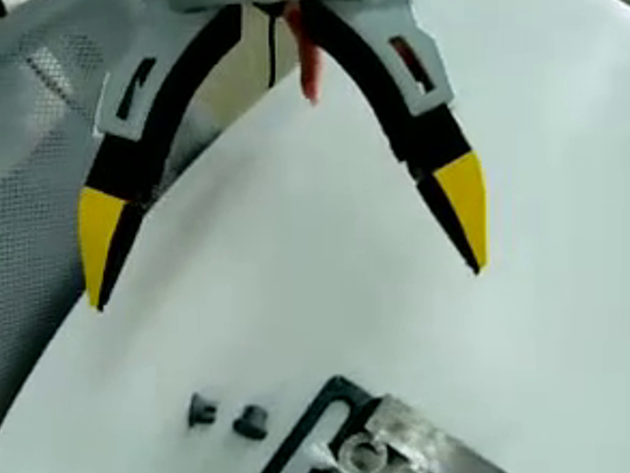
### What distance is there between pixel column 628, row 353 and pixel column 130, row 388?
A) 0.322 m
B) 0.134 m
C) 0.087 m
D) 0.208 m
A

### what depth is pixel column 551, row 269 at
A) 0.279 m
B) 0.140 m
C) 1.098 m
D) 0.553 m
A

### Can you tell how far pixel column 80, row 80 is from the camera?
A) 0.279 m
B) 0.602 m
A

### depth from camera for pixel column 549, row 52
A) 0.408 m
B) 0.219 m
A

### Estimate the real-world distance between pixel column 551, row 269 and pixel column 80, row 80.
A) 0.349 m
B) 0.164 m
A

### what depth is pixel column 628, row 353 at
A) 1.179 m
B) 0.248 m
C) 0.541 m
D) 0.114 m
B

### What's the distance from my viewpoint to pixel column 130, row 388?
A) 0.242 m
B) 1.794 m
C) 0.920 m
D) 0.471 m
A

